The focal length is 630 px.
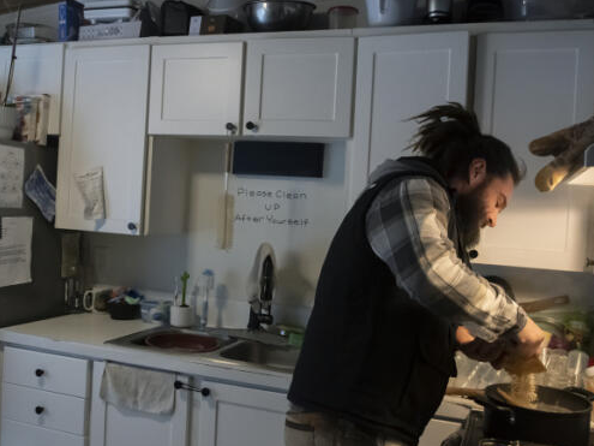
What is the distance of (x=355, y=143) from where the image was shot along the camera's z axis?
2383mm

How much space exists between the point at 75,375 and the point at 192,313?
586mm

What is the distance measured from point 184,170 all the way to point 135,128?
14.3 inches

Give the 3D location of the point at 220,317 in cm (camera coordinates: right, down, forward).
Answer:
(-36, 44, 292)

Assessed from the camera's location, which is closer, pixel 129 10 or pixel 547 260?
pixel 547 260

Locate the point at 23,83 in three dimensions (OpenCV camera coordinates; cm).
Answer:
(-129, -66, 291)

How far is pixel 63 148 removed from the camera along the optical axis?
2832mm

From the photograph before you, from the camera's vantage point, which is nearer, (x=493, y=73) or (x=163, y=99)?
(x=493, y=73)

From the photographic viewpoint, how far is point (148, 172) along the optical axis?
272 centimetres

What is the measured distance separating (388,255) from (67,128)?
1918mm

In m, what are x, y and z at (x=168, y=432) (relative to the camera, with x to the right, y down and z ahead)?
(-0.47, 0.77, 2.35)

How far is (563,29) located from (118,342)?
6.58 feet

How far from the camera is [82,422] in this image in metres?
2.46

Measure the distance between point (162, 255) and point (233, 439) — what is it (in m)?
1.10

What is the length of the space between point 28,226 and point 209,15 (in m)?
1.23

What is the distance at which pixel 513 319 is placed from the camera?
1460mm

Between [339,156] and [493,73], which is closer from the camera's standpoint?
[493,73]

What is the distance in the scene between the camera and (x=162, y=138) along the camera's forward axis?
278 centimetres

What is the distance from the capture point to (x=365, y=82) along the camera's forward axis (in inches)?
93.2

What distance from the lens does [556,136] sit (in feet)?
4.81

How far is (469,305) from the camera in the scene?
1.42m
